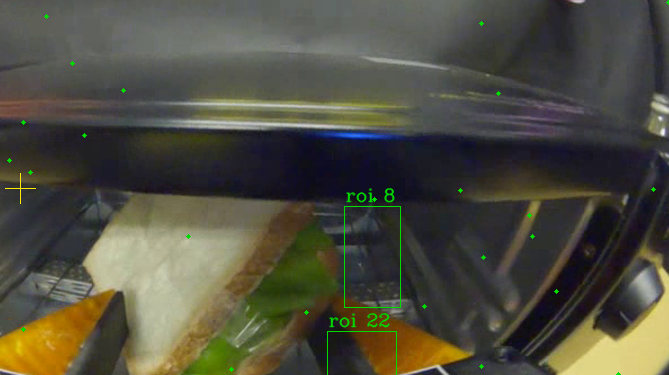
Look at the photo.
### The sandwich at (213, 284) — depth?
around 112 millimeters

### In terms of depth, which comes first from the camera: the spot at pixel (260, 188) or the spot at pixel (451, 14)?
the spot at pixel (260, 188)

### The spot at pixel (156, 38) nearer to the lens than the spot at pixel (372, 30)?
yes

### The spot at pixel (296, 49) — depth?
around 462 millimeters

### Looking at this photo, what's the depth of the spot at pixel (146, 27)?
around 391 millimeters

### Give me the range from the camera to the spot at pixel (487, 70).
around 563 millimeters

